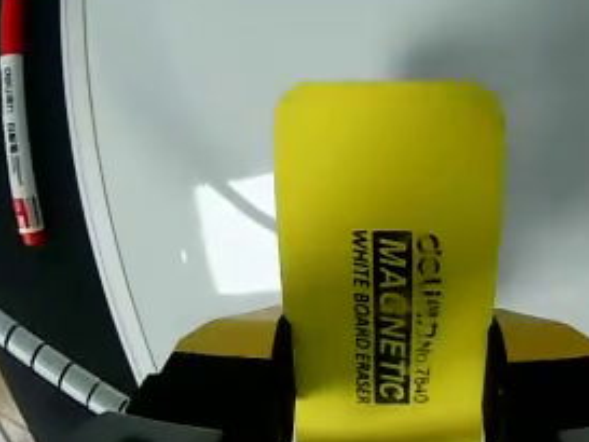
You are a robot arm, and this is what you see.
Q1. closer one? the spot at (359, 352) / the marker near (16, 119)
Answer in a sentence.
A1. Between the spot at (359, 352) and the marker near (16, 119), the lens is nearest to the spot at (359, 352).

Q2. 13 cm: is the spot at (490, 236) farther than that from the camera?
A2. No

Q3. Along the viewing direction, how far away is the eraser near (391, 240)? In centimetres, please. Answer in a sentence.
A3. Along the camera's viewing axis, the eraser near (391, 240) is 9.0 cm out.

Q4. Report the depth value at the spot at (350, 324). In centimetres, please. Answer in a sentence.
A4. The distance from the camera to the spot at (350, 324) is 9.5 cm.

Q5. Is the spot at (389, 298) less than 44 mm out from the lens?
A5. No

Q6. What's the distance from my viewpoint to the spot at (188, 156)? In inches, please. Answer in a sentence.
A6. Along the camera's viewing axis, the spot at (188, 156) is 7.8 in out.

